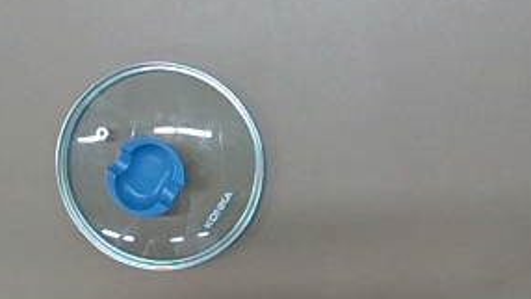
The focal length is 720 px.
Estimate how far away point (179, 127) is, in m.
0.59
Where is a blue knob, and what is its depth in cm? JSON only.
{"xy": [143, 181], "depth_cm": 54.5}
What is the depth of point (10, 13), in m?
0.59
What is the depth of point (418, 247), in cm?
58.9
